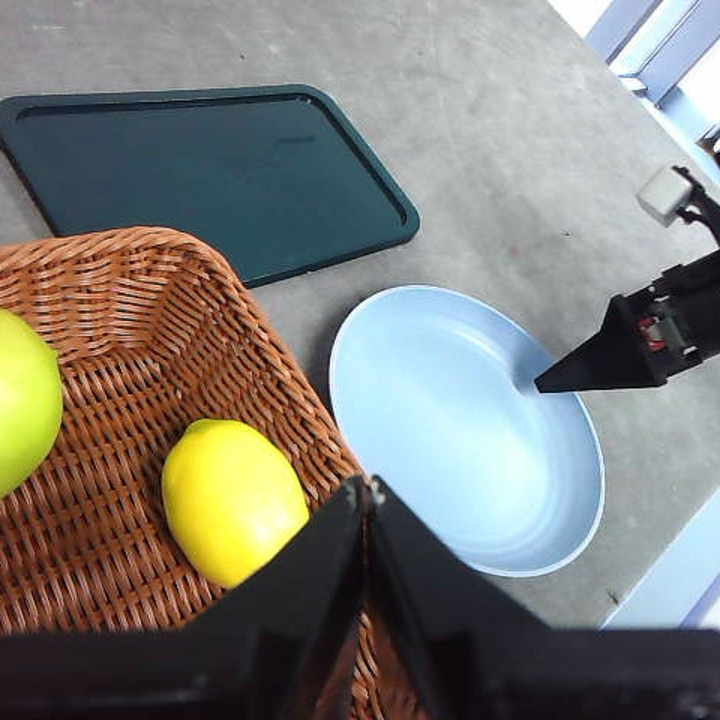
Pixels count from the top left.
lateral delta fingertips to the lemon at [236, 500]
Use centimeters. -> left 5.2 cm
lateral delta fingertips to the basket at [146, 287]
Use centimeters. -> left 11.0 cm
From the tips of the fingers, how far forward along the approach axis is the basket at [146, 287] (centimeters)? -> 21.8 cm
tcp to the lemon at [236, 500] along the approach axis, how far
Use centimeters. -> 12.3 cm
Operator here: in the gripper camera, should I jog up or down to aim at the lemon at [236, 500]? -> down
